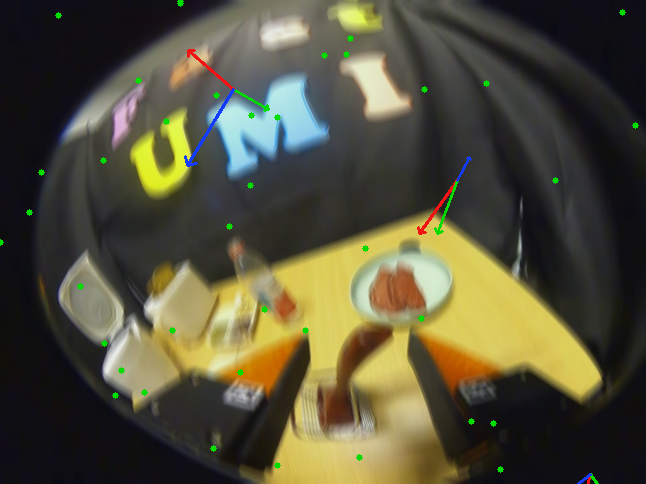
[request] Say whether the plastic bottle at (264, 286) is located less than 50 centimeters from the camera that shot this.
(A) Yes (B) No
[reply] (A)
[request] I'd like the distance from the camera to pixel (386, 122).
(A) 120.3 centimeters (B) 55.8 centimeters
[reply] (B)
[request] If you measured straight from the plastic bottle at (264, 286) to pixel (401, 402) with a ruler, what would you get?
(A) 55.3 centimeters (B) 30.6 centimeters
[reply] (B)
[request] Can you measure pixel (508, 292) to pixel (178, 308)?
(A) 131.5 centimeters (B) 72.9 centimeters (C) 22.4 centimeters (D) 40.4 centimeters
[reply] (B)
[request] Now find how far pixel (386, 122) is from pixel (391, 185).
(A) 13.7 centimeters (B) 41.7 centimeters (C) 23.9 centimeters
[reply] (C)
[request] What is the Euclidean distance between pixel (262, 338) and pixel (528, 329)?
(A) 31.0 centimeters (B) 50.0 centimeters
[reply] (B)
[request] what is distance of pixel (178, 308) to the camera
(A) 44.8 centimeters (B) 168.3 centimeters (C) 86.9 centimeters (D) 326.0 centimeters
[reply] (A)
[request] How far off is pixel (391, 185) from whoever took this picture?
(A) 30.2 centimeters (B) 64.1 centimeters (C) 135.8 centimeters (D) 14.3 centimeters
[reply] (B)
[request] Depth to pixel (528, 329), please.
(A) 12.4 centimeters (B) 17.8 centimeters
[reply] (B)
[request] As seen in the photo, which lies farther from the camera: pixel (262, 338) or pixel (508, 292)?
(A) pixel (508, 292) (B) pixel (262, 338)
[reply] (B)
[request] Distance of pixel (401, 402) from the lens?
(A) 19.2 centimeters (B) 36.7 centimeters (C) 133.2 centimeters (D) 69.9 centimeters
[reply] (A)
